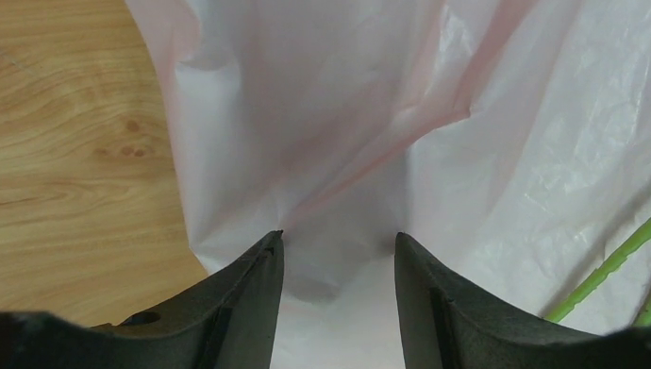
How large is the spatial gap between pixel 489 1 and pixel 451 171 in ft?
0.204

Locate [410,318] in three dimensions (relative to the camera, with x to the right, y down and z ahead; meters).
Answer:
(0.024, 0.037, 0.112)

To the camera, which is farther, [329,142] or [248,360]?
[329,142]

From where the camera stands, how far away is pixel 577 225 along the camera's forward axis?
156mm

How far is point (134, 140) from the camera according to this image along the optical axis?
173mm

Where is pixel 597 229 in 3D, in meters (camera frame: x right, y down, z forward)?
(0.108, 0.018, 0.156)

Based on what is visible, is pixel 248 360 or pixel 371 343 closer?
pixel 248 360

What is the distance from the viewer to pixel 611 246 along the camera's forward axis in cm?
15.8

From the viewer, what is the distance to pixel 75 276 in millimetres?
191

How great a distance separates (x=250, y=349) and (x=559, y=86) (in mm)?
137

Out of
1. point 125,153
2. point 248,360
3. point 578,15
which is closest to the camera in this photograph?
point 248,360

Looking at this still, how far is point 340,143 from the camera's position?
16.0 centimetres

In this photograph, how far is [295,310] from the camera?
0.172 meters

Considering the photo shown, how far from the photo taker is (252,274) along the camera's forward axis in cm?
10.1

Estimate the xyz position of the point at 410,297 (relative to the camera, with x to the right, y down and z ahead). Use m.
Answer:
(0.024, 0.031, 0.112)

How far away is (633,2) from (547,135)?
5.2 cm

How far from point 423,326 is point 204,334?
53mm

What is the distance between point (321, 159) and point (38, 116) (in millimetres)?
121

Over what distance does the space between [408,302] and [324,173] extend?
2.55 inches

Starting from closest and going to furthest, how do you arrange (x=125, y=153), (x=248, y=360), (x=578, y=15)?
(x=248, y=360)
(x=578, y=15)
(x=125, y=153)

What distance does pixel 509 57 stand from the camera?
0.475 ft

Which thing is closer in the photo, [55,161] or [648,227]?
[648,227]

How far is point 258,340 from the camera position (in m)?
0.101
